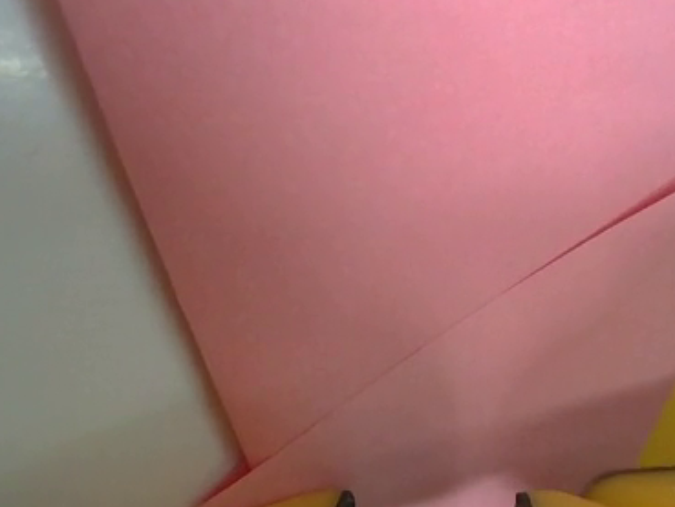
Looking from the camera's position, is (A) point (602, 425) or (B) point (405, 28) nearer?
(B) point (405, 28)

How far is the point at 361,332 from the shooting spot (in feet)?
0.282

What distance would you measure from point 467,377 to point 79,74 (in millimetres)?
58

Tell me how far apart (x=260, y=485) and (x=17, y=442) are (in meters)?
0.029

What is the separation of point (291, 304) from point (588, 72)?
0.156 ft

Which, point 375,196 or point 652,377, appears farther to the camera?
point 652,377

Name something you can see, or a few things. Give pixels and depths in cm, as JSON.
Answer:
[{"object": "pink sheet", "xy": [428, 90], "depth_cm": 8.1}]

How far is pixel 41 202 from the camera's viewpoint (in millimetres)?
66

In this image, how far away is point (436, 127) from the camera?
83 mm

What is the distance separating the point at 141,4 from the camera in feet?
0.215

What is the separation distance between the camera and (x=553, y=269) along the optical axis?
0.095 metres

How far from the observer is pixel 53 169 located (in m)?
0.067

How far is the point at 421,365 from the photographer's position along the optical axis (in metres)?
0.091

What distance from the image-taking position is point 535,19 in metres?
0.085

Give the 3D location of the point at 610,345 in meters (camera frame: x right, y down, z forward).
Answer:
(0.040, 0.014, 0.103)

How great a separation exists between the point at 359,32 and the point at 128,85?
2.4cm

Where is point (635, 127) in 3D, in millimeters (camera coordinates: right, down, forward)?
(40, -17, 94)
